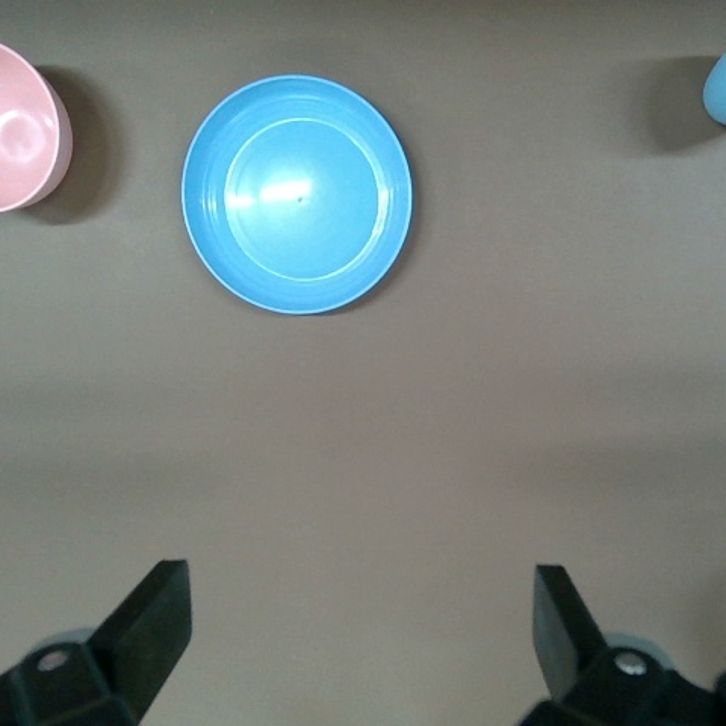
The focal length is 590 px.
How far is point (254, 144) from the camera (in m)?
0.507
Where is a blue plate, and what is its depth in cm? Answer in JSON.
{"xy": [297, 189], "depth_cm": 51.5}
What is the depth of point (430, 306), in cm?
53.4
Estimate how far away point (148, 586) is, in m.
0.133
